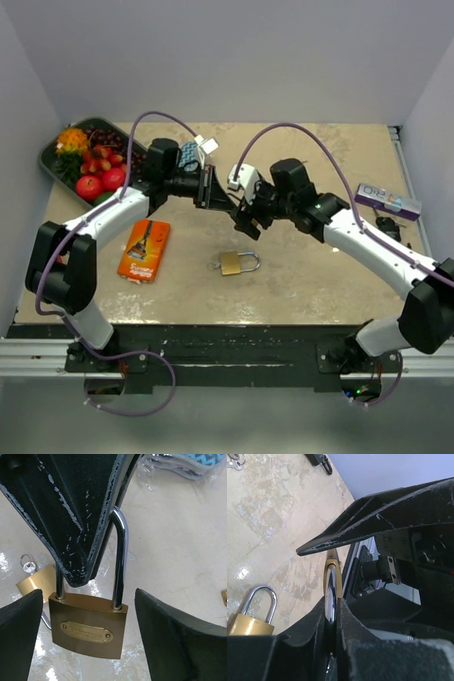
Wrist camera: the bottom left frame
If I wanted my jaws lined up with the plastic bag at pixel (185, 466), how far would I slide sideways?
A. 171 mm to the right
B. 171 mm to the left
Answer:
A
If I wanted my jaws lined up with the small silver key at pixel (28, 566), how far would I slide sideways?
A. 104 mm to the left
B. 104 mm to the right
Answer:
A
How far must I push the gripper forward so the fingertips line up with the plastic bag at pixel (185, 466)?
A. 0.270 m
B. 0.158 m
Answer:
A
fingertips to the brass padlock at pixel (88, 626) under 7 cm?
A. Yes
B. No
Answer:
A
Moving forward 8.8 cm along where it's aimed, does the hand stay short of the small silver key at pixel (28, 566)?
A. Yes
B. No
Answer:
A
